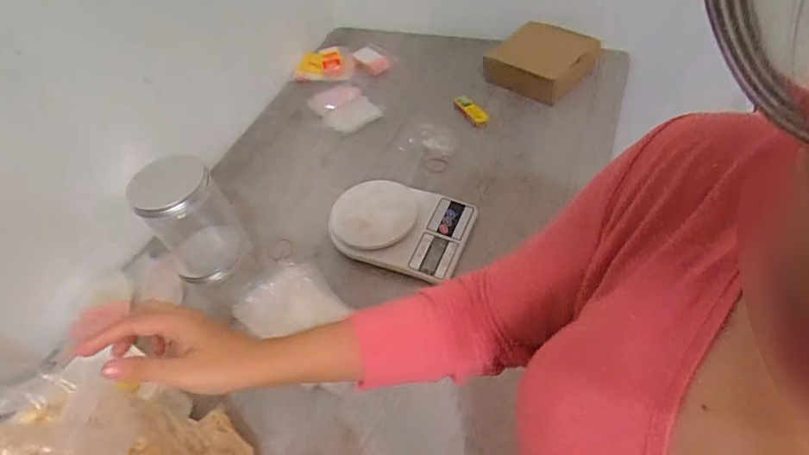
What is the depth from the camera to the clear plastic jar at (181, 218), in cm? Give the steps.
Edges: (148, 163), (229, 273)
Real size parallel to the image plane: about 17.2 cm
Size in pixels = sqrt((229 - 148)^2 + (273 - 163)^2) = 137 px
Focal length: about 480 px
Distance = focal length * real size / size in pixels = 480 * 17.2 / 137 = 60.3 cm
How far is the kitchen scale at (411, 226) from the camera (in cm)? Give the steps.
Edges: (332, 206), (464, 246)
Real size parallel to the image plane: about 21.2 cm
Size in pixels = sqrt((464 - 332)^2 + (246 - 206)^2) = 138 px
Distance = focal length * real size / size in pixels = 480 * 21.2 / 138 = 73.7 cm
